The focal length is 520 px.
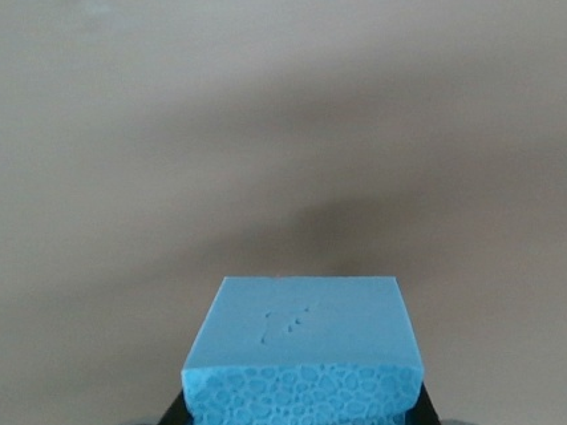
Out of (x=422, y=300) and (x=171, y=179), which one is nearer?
(x=171, y=179)

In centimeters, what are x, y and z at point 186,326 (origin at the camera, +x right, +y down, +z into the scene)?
(-6.1, 7.2, 33.9)

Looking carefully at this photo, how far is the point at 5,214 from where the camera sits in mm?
315

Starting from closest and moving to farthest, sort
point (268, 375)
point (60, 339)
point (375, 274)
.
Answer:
point (268, 375), point (375, 274), point (60, 339)

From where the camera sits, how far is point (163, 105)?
0.289m

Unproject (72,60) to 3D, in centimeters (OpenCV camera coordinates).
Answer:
(-11.1, -8.1, 28.2)

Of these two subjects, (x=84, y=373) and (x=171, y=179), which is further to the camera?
(x=84, y=373)

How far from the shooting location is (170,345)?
1.129 ft

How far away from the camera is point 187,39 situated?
0.276 meters

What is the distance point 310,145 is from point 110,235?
0.130 meters

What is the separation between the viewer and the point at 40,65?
284mm

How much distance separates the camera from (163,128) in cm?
29.4

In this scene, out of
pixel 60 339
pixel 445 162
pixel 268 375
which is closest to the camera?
pixel 268 375

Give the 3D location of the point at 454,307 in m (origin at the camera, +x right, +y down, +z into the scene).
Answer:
(0.112, 0.062, 0.329)

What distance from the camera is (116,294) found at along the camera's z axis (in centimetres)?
33.2

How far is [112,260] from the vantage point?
12.75 inches

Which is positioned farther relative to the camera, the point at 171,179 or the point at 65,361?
the point at 65,361

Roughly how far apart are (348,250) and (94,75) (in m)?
0.174

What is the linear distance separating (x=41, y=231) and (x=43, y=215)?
1.0cm

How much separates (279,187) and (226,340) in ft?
0.540

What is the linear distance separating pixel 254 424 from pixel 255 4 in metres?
0.210

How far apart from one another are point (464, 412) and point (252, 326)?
10.54 inches

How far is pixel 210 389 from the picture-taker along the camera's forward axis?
5.32 inches
